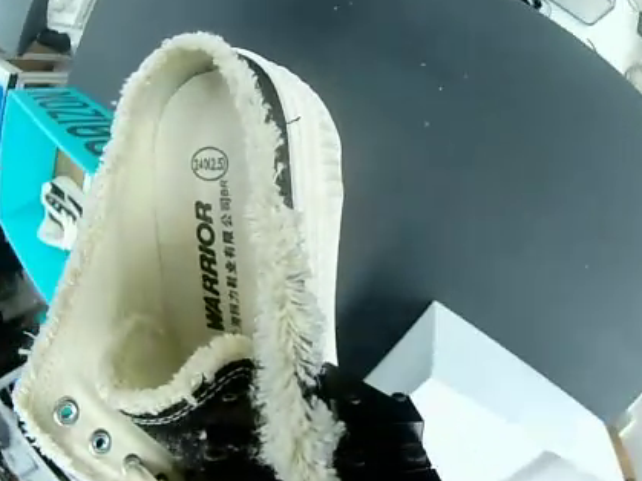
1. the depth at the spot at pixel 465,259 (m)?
~0.323 m
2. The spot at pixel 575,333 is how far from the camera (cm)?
~29.2 cm
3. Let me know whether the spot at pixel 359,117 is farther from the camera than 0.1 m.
Yes
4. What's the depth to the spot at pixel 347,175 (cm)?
~34.1 cm
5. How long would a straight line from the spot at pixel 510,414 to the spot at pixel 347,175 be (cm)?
~28.6 cm
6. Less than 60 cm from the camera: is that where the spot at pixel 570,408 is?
Yes
